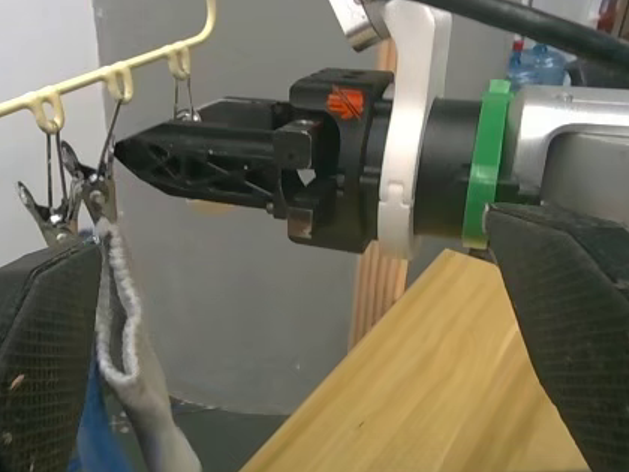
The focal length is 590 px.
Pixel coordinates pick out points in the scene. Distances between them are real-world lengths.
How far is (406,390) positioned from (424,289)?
126 millimetres

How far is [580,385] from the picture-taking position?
83mm

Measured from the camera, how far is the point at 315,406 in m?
0.419

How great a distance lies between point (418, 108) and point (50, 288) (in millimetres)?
148

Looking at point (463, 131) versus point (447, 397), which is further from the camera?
point (447, 397)

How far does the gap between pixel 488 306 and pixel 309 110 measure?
1.192 ft

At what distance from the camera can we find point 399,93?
200 mm

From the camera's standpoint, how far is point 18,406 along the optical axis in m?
0.066

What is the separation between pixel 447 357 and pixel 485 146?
30.0 centimetres

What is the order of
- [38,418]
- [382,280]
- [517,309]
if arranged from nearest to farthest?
[38,418] < [517,309] < [382,280]

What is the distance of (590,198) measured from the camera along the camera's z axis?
7.66 inches

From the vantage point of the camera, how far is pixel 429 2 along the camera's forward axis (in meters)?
0.146

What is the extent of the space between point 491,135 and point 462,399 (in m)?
0.281

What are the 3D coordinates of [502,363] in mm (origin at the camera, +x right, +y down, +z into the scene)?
(141, 96, 466)

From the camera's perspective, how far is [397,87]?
200 millimetres

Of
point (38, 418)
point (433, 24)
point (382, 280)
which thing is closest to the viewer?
point (38, 418)

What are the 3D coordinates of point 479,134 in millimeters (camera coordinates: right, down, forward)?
(54, -34, 200)

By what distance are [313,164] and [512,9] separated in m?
0.084

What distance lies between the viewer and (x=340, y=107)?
0.679 ft

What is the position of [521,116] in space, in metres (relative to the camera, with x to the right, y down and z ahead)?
(0.068, -0.040, 0.199)

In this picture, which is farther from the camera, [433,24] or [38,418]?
[433,24]

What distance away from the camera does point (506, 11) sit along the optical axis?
0.136 meters

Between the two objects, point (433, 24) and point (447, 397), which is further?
point (447, 397)
